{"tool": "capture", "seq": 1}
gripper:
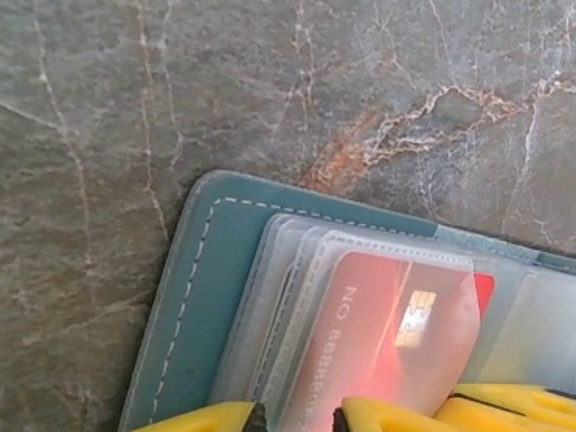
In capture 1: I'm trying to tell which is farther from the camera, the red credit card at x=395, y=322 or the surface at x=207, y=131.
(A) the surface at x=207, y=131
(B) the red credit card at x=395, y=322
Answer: (B) the red credit card at x=395, y=322
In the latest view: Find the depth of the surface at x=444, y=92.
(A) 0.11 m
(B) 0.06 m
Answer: (A) 0.11 m
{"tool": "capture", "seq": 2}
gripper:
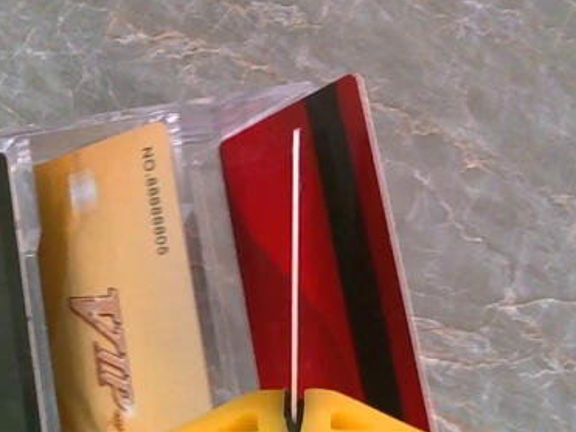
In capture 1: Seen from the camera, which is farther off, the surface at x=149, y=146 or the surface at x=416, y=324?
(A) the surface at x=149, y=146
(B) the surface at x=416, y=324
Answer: (B) the surface at x=416, y=324
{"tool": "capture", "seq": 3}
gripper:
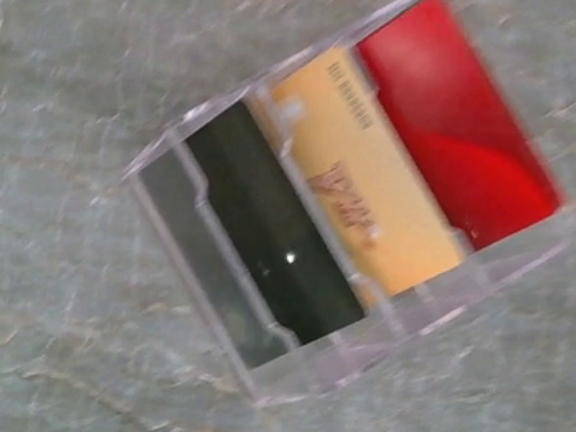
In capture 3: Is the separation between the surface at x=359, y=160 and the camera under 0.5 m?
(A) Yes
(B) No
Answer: (A) Yes
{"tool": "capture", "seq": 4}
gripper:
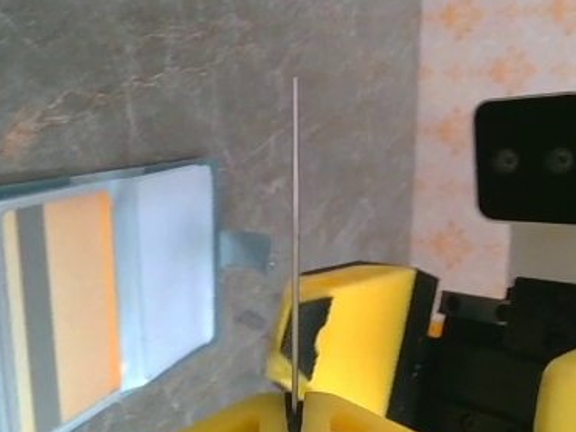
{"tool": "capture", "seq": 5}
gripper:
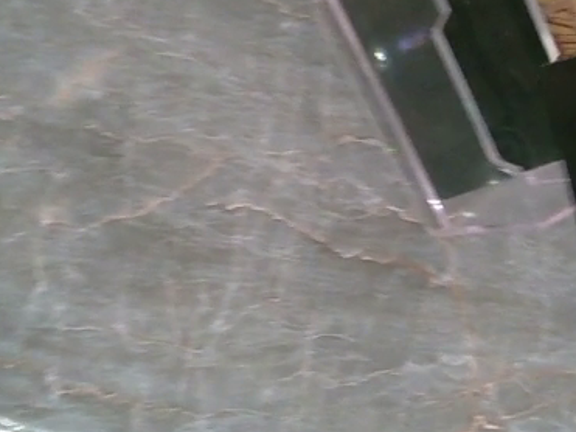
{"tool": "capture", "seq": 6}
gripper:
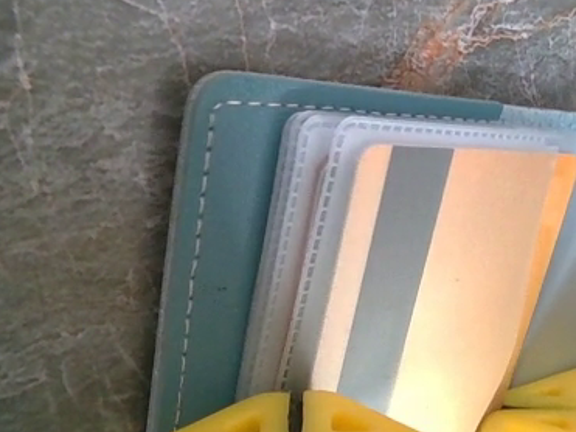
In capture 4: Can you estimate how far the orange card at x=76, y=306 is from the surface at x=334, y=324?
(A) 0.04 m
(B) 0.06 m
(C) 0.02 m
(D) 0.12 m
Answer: (D) 0.12 m
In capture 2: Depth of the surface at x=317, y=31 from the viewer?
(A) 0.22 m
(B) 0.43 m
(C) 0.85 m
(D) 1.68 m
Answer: (A) 0.22 m
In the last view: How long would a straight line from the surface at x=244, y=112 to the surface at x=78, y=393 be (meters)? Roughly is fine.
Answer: 0.05 m.
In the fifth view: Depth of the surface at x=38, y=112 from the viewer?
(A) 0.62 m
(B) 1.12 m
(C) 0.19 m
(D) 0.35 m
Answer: (C) 0.19 m
